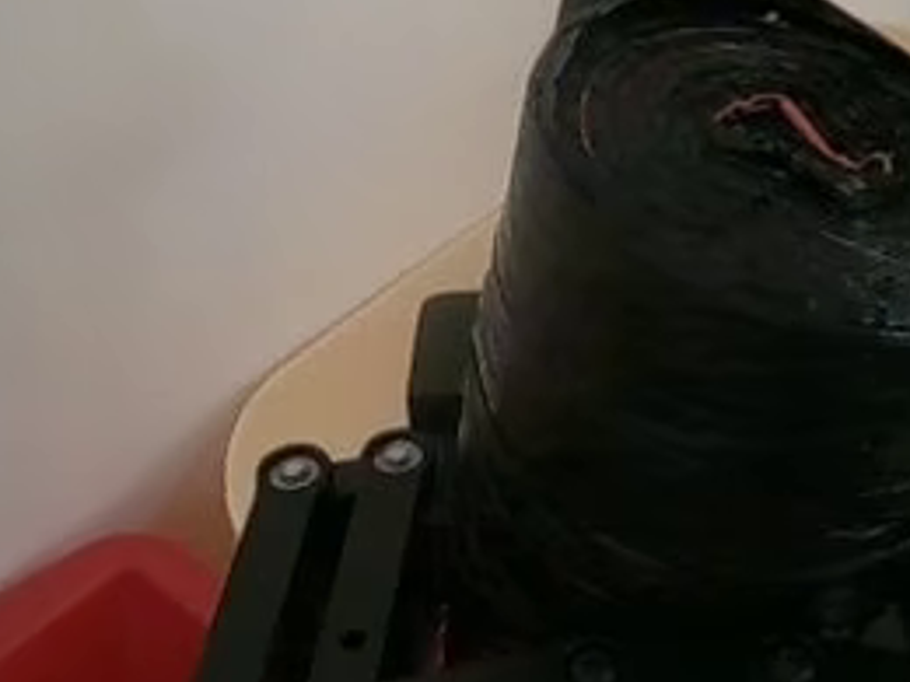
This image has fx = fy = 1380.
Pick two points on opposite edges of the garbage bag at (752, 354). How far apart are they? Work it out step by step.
Actual span ≈ 5.9 cm
Endpoints: (680, 618), (845, 14)
Span in pixels = √((845 − 680)² + (618 − 14)²) = 626 px
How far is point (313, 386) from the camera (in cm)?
34.4
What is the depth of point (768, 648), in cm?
11.9
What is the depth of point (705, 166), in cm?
11.5
